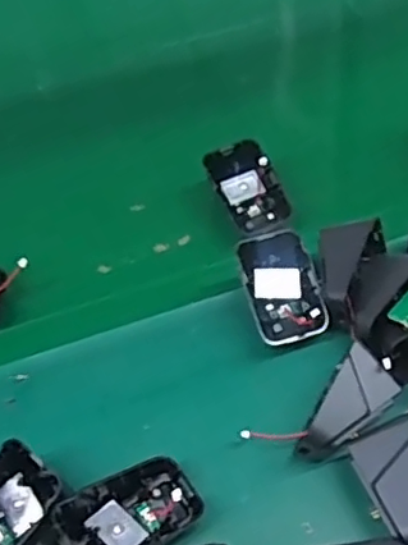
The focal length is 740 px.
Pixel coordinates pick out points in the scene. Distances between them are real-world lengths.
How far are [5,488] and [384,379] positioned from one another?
0.698 feet

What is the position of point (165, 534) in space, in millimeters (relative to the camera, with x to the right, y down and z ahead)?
(-19, 134, 379)

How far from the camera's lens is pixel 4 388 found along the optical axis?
0.462 m

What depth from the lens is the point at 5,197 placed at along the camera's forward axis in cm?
65.0

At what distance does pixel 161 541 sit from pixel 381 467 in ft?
0.390

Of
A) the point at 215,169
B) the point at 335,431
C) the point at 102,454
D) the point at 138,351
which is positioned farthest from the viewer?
the point at 215,169

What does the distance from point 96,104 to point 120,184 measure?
0.247 ft

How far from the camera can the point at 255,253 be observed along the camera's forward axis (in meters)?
0.467

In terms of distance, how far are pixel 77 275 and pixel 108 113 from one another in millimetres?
216

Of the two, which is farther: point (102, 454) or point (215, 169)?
point (215, 169)

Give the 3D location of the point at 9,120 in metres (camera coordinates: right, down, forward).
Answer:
(-0.166, -0.131, 0.660)

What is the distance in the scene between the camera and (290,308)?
0.460 meters

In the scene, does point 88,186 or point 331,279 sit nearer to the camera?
point 331,279

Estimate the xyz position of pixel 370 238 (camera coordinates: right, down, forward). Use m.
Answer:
(0.105, -0.021, 0.457)

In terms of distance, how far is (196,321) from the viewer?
1.571 feet

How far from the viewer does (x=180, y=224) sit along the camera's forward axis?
54.5cm

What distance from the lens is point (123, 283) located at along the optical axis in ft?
1.713

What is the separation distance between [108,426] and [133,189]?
0.308 metres

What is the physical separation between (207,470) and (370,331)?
0.399 ft

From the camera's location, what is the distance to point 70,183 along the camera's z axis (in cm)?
67.6

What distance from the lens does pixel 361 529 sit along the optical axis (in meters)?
0.386

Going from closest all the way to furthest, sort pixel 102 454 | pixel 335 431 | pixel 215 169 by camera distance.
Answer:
pixel 335 431 → pixel 102 454 → pixel 215 169

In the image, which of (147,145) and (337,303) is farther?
(147,145)
